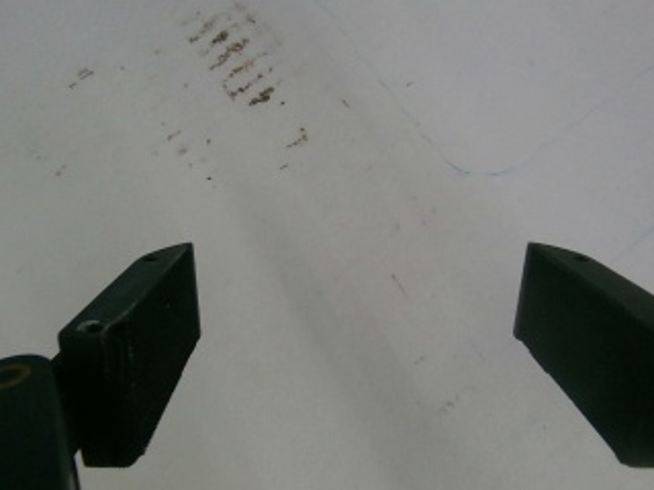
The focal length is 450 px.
So how far away from us is point [244, 25] in this picture?
Answer:
0.258 meters.
What depth would a depth sensor at the camera report for point [154, 393]?
Answer:
0.076 meters.
What's the z-distance of point [297, 352] from the camera?
Answer:
0.228 meters.
distance from camera to point [415, 413]?
Answer:
0.225 meters.
